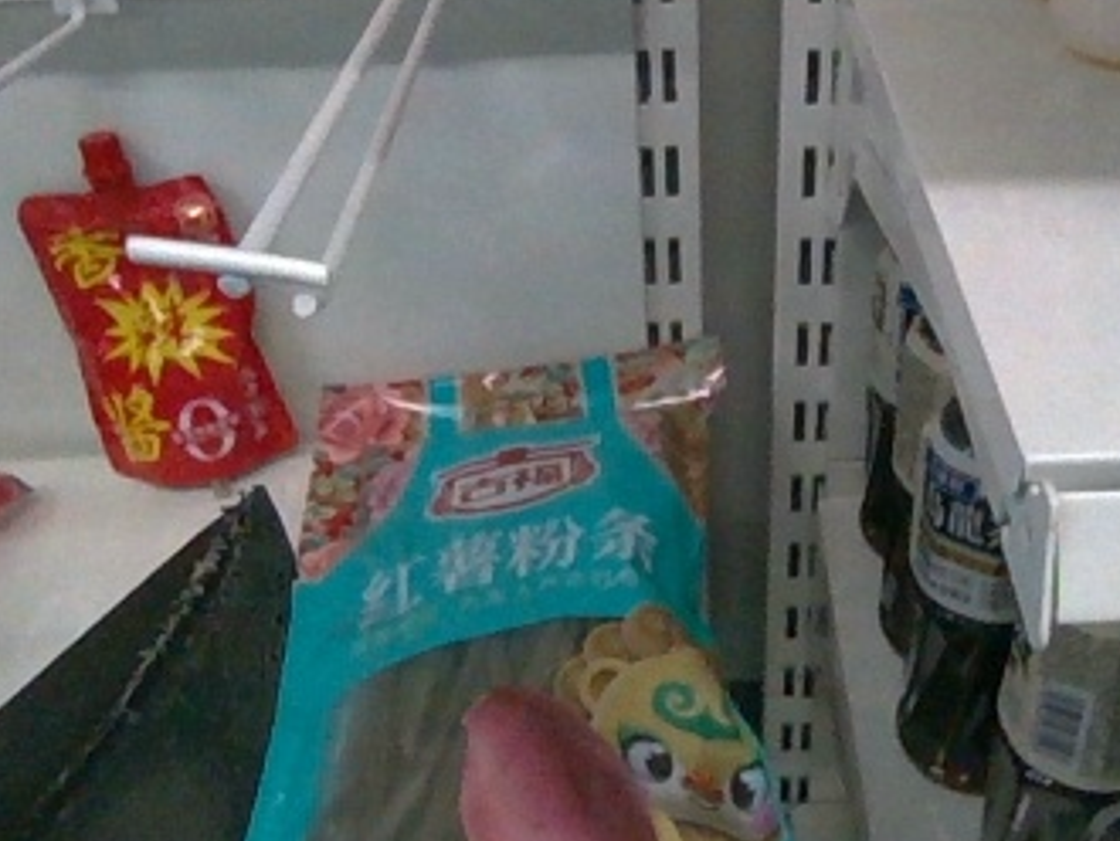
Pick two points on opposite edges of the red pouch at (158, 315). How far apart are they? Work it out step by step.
True size ≈ 17.8 cm
Edge pixels: (91, 138), (221, 480)
Size in pixels = √((221 - 91)² + (480 - 138)²) = 366 px
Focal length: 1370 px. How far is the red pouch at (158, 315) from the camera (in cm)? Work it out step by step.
Distance = focal length × true size / size in pixels = 1370 × 17.8 / 366 = 66.6 cm
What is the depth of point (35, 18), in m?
0.568
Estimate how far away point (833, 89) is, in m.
0.626
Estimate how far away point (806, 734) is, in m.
0.754
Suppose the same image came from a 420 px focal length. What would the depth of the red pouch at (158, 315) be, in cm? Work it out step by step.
Distance = focal length × true size / size in pixels = 420 × 17.8 / 366 = 20.4 cm
